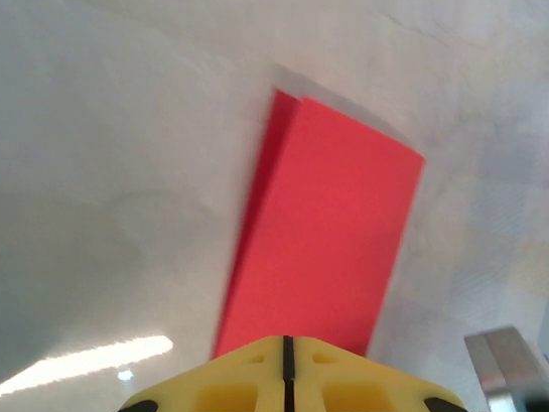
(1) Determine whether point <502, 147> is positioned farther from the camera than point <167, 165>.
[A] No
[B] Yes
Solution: [B] Yes
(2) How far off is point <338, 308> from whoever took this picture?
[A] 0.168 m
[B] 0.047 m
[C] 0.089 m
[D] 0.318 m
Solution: [A] 0.168 m
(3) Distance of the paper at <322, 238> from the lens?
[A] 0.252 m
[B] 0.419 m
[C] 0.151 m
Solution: [C] 0.151 m
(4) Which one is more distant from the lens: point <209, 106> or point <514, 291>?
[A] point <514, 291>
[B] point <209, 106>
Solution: [A] point <514, 291>
